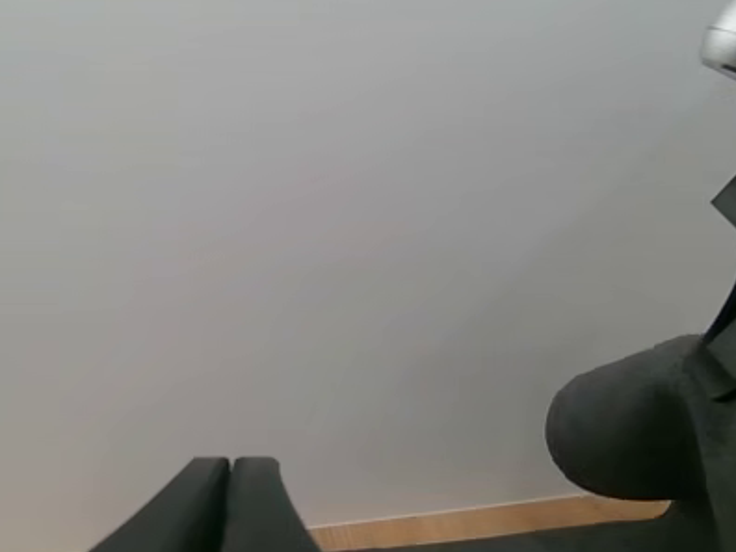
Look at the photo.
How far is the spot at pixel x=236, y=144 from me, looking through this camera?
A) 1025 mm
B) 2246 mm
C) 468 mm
C)
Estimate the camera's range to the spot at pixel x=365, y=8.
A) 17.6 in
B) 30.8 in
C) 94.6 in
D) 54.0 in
A)
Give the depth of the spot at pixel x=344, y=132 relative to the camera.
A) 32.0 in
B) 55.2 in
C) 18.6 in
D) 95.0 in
C)
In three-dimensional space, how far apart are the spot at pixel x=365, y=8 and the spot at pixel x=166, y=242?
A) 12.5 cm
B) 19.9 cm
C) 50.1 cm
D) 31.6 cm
B)
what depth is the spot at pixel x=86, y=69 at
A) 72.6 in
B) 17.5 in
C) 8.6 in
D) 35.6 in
B)
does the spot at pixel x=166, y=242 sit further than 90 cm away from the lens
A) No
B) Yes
A)
